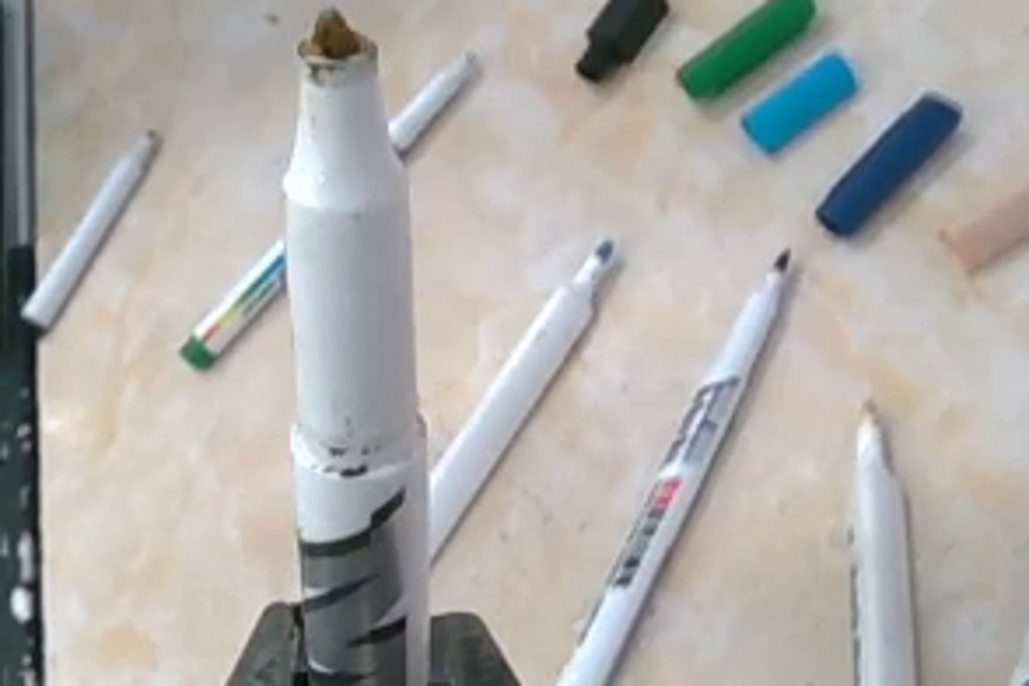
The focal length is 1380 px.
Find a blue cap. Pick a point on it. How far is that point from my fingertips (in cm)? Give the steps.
Where the fingertips would meet: at (395, 635), depth: about 14.9 cm
Blue cap: at (824, 85), depth: about 36.2 cm
Ahead = object depth - fingertip depth = 36.2 - 14.9 = 21.3 cm
Right of the fingertips: about 10.8 cm
Down from the fingertips: about -11.6 cm
Straight-line distance = sqrt(ahead^2 + right^2 + down^2) = sqrt(21.3^2 + 10.8^2 + (-11.6)^2) = 26.5 cm
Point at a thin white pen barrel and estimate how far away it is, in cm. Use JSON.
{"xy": [355, 439], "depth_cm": 9.7}
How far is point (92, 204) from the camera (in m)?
0.49
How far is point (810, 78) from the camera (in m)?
0.36
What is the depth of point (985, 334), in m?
0.32
